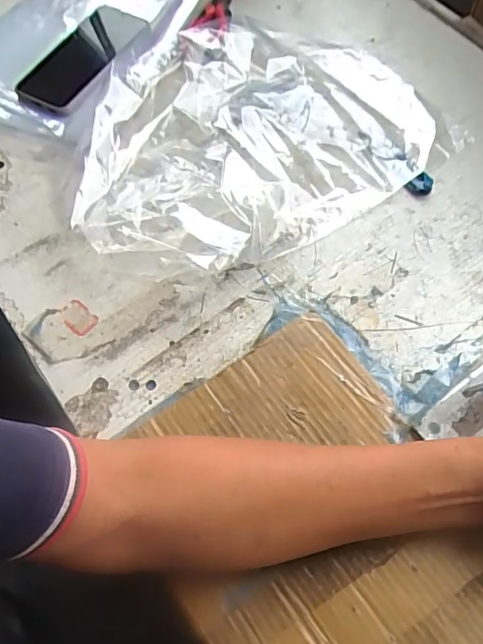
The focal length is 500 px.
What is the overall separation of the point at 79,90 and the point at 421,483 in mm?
538

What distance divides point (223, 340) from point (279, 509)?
0.577 ft

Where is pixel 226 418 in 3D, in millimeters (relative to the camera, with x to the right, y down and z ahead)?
(-12, 80, 406)

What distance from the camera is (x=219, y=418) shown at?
40.7 cm

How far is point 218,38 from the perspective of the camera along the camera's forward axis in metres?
0.598

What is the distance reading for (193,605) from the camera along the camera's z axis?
0.338 meters

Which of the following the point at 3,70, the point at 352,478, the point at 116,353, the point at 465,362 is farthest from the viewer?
the point at 3,70

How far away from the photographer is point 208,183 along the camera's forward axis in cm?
48.1

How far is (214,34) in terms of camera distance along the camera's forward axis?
0.599m

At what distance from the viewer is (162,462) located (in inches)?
12.51

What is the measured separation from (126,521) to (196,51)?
501 mm

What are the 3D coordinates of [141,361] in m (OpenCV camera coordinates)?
(-0.086, 0.036, 0.444)

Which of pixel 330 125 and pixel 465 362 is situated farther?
pixel 330 125

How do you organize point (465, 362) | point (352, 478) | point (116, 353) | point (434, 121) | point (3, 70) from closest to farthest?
point (352, 478), point (465, 362), point (116, 353), point (434, 121), point (3, 70)

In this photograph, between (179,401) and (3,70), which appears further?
(3,70)

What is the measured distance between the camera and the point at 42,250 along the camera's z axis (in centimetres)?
51.4

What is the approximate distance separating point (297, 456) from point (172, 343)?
17.3cm

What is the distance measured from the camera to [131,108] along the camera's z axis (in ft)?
1.762

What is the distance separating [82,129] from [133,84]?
0.071 meters

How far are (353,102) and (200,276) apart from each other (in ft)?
0.884

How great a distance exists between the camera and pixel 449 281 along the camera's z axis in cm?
44.2

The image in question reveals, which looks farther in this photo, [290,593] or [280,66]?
[280,66]

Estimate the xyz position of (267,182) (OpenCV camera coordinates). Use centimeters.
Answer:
(2.7, -13.0, 49.2)
